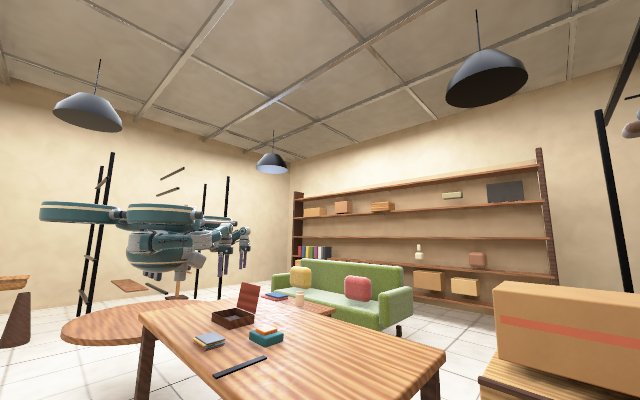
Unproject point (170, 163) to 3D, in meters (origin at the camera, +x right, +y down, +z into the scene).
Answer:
(-3.646, -0.890, 6.098)

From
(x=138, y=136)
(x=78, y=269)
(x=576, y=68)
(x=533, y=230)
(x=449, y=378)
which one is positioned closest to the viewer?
(x=449, y=378)

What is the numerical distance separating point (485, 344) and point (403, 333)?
99.0 centimetres

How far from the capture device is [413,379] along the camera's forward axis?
0.911 meters

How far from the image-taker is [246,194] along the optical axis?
297.27 inches

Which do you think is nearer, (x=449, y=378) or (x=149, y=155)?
(x=449, y=378)

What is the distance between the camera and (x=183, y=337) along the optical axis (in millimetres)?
1258

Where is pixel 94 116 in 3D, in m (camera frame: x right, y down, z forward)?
(-3.003, -1.112, 3.330)

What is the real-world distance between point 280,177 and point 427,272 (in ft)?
18.866

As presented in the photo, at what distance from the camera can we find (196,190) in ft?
21.286

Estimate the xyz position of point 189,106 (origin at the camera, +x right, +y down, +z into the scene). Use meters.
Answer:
(-2.741, -1.964, 5.253)

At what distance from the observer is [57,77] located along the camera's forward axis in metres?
4.364

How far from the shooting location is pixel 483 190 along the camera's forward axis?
411.8 centimetres

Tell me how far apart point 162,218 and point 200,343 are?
61.7 centimetres

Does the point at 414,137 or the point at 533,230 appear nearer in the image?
the point at 533,230

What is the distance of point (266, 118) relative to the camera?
5717mm

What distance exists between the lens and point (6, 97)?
4308mm

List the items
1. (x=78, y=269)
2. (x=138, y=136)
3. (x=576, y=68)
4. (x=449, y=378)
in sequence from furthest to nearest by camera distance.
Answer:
(x=138, y=136), (x=78, y=269), (x=576, y=68), (x=449, y=378)

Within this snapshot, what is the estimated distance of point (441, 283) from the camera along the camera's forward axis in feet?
13.354

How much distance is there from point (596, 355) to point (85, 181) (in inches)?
279.96

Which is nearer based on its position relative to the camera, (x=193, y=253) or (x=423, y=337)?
(x=193, y=253)

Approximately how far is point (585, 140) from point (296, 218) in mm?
5735

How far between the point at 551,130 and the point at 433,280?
3254 millimetres
